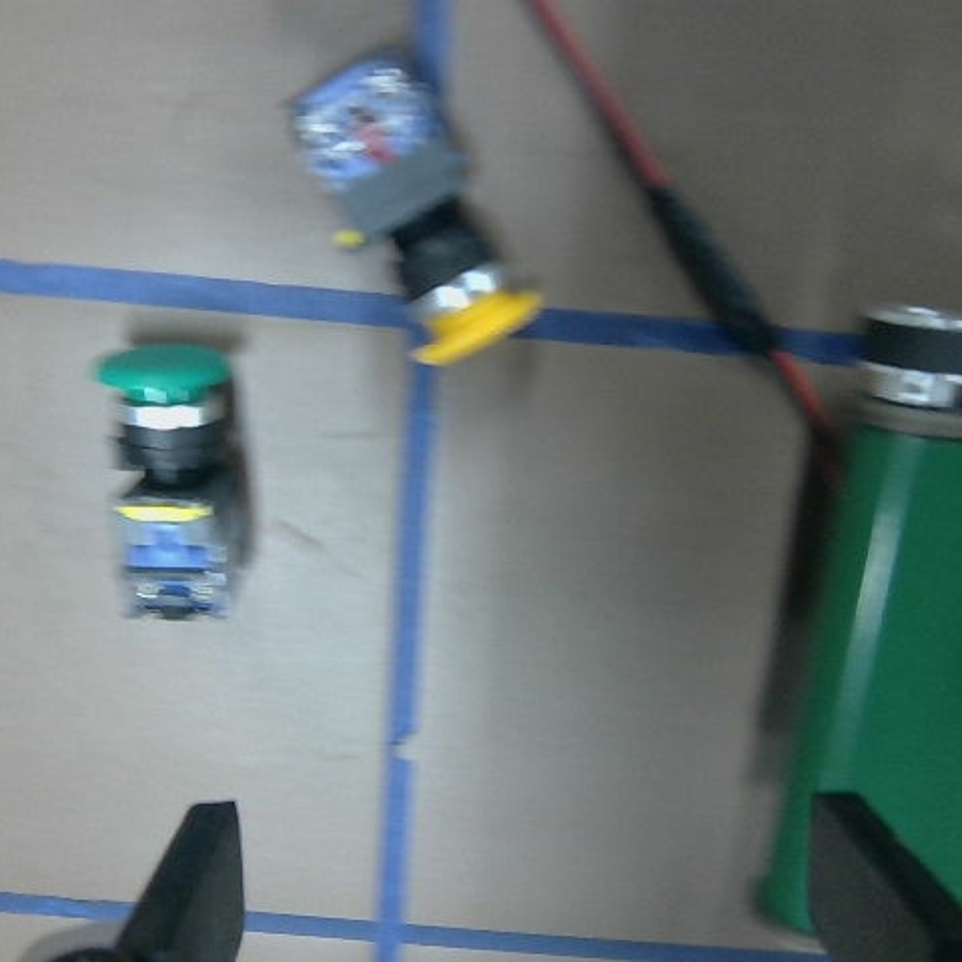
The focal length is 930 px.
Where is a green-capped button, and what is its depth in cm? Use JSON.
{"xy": [161, 371], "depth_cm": 26.2}
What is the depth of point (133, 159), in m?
0.272
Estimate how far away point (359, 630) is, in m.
0.319
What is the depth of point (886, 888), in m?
0.118
